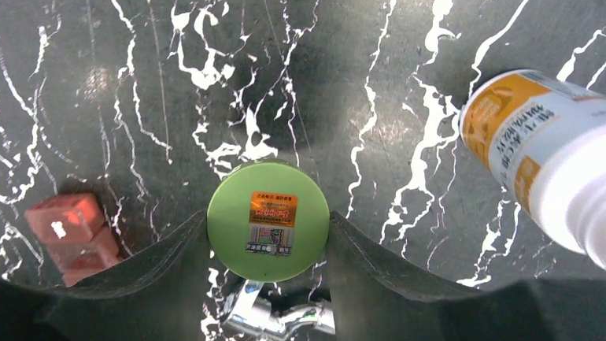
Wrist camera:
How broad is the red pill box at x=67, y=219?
0.032 m

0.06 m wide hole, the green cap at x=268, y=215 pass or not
Yes

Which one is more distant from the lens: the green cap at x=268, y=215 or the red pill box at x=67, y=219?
The red pill box

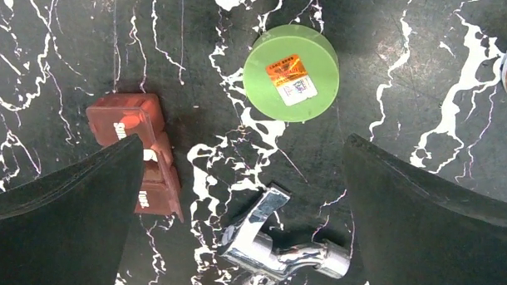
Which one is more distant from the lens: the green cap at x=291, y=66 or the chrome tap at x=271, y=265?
The chrome tap

